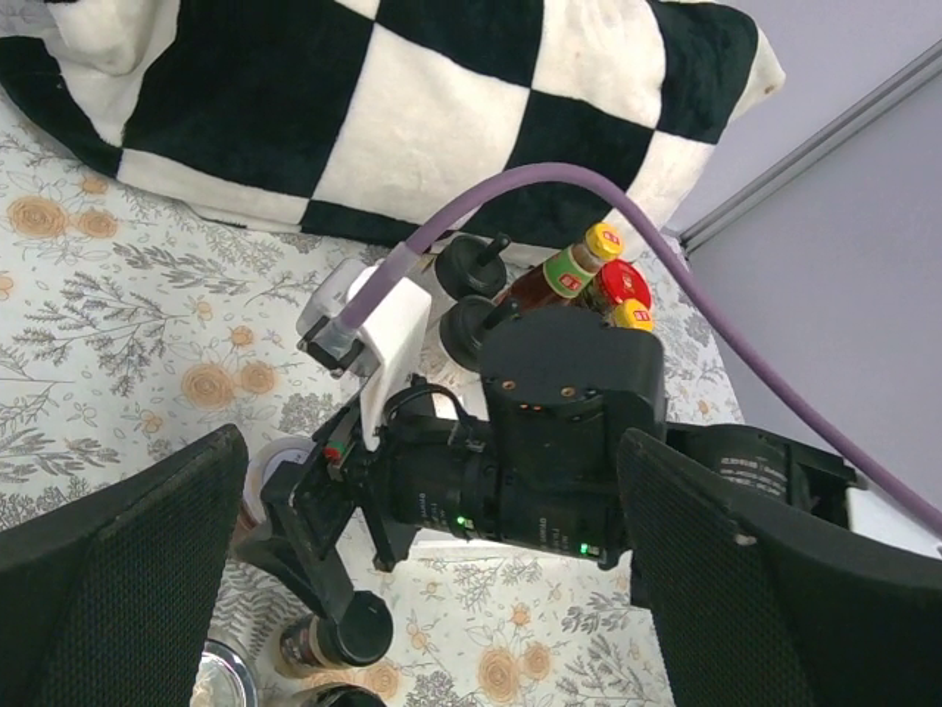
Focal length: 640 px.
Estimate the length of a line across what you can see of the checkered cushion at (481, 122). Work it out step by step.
Actual span ≈ 65.4 cm
Opposite edges: (34, 122), (727, 122)
Span in pixels = 727 − 34 = 693 px
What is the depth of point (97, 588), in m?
0.08
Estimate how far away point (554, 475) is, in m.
0.26
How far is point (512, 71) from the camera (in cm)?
52.7
